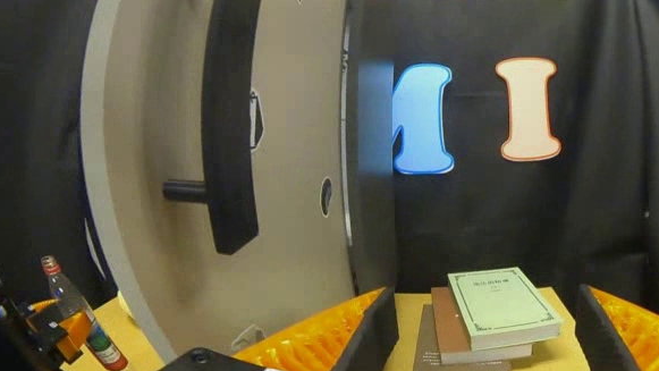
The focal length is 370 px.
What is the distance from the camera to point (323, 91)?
35.2 cm

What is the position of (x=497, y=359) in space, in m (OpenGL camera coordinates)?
(0.253, -0.359, -0.526)

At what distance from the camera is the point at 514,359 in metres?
0.541

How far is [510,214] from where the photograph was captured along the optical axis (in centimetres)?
84.0

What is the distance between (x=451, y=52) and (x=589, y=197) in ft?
1.887

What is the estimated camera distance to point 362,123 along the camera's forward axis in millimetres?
440

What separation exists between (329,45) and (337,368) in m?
0.331

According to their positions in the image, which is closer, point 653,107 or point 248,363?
point 248,363

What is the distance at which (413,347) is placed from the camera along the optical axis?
2.098 ft

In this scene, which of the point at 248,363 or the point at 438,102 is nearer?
the point at 248,363

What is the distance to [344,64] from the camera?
1.297 ft

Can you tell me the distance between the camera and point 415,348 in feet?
2.080

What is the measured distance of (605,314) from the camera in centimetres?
9.4

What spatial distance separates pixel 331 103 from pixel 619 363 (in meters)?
0.357

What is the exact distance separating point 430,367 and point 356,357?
554 millimetres

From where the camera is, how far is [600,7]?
2.203ft

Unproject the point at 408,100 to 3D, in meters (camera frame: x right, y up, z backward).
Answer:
(0.186, 0.233, -0.838)

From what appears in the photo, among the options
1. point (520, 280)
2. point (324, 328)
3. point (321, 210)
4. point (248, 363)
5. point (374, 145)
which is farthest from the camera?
point (520, 280)

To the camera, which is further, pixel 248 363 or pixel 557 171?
pixel 557 171

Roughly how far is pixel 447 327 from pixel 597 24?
0.954 meters

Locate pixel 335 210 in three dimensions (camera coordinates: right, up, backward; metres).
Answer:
(0.006, -0.031, -0.408)

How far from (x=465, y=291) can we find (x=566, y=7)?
34.37 inches

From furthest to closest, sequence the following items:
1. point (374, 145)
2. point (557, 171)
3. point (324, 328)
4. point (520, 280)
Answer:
1. point (557, 171)
2. point (520, 280)
3. point (374, 145)
4. point (324, 328)
